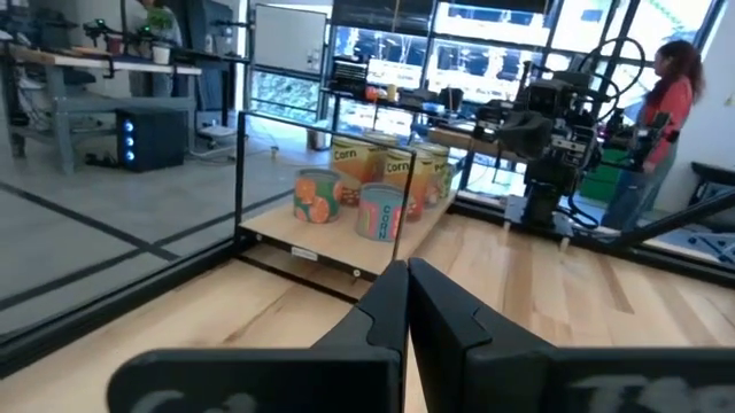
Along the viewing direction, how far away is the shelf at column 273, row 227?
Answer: 0.455 meters
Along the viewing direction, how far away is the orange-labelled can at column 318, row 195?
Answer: 0.478 meters
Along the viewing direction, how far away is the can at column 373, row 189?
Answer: 0.486 meters
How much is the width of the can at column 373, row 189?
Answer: 0.052 meters
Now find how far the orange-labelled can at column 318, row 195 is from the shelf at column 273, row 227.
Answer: 0.069 meters
